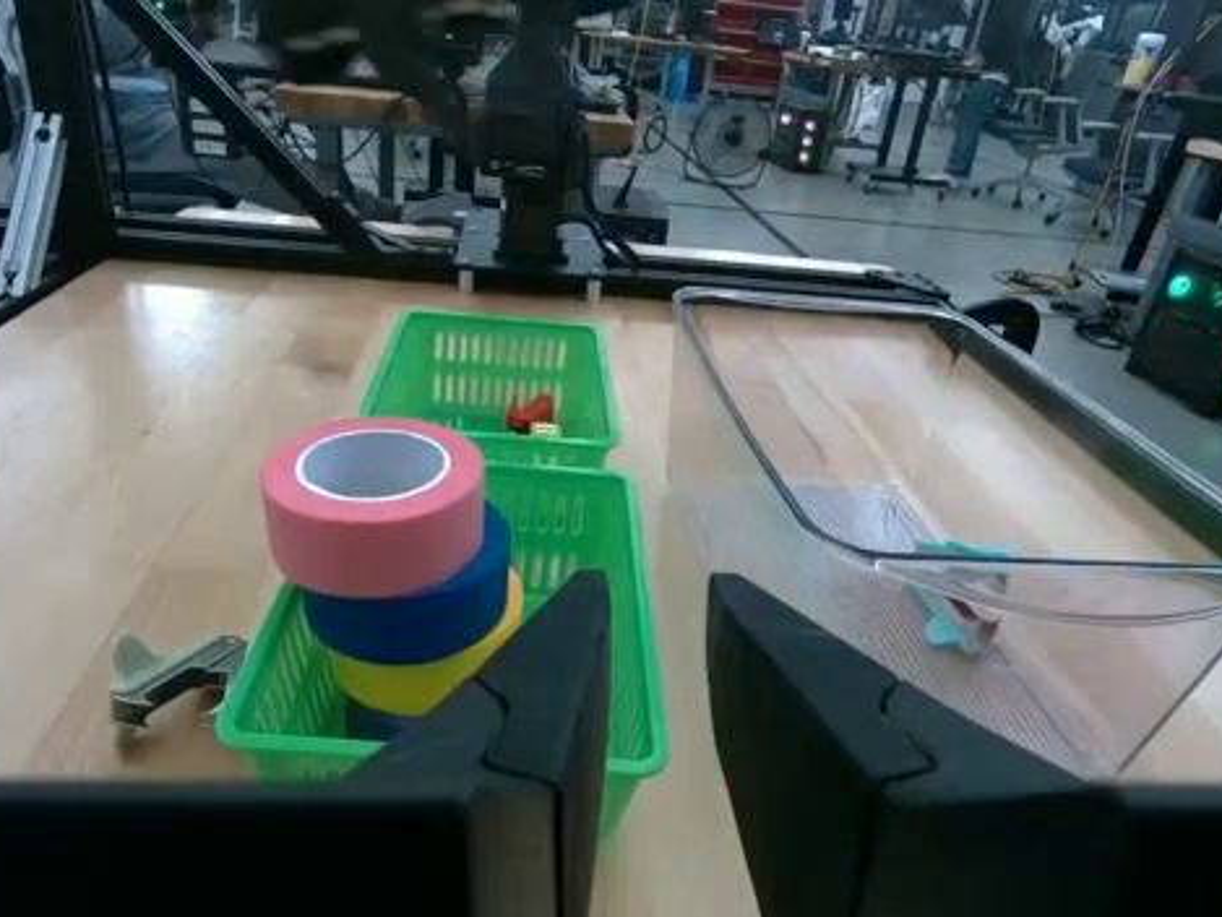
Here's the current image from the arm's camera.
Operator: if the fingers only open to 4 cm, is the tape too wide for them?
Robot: yes
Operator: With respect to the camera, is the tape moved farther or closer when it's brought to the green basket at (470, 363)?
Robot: farther
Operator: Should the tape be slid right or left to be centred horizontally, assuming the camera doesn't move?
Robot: right
